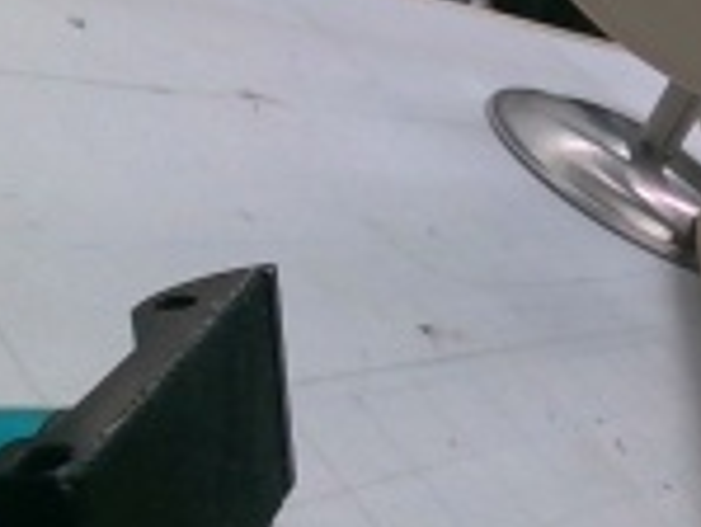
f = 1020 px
| the point at (16, 505) vs the point at (444, 298) nearer | the point at (16, 505) |
| depth to the point at (312, 7) | 0.458 meters |
| the point at (463, 294) camera distance | 0.297 meters |
| distance from camera to the point at (637, 454) | 0.262 meters |
| the point at (21, 439) distance from viewpoint | 0.072 meters |
